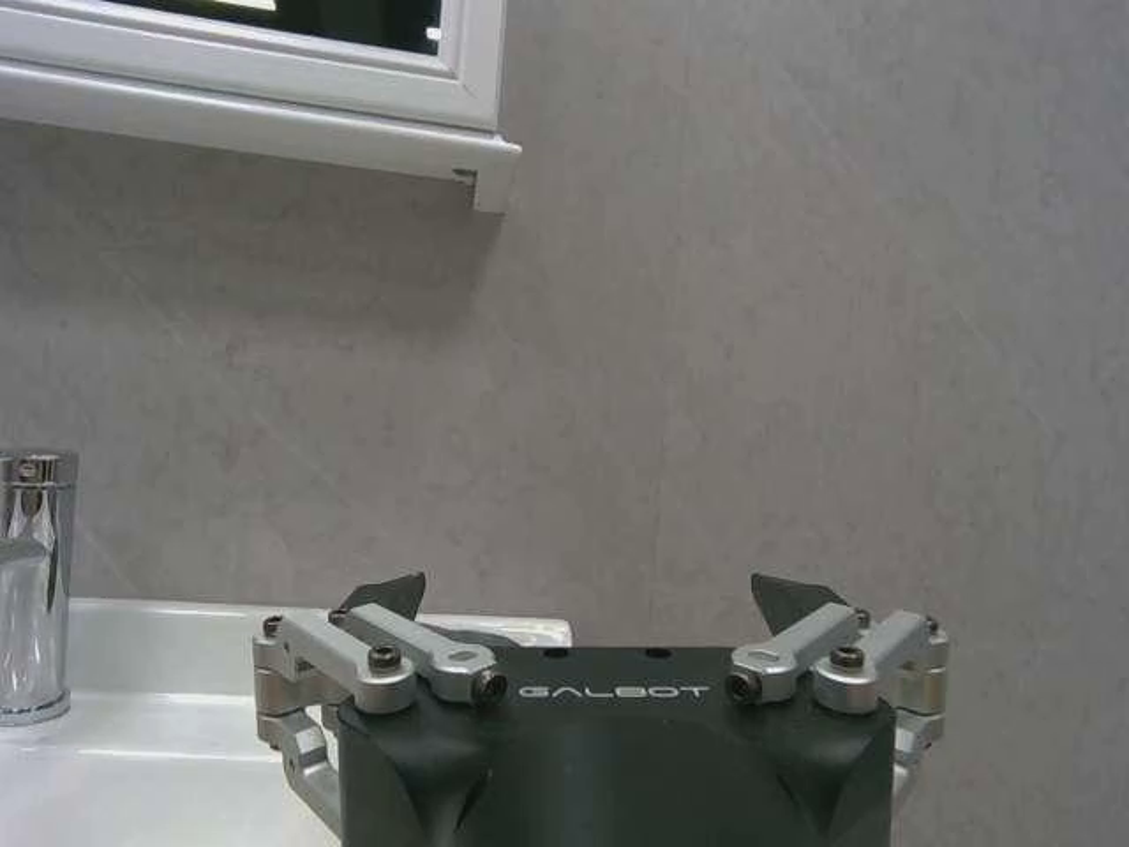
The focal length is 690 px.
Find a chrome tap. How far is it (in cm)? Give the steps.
Position in the image: (37, 477)
Edge pixels: (38, 450), (38, 720)
Size in pixels = 720 - 450 = 270 px
Physical size: about 19.4 cm
Distance = focal length * physical size / size in pixels = 690 * 19.4 / 270 = 49.6 cm
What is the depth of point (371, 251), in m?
0.61
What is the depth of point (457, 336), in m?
0.62
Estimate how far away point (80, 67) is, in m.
0.48
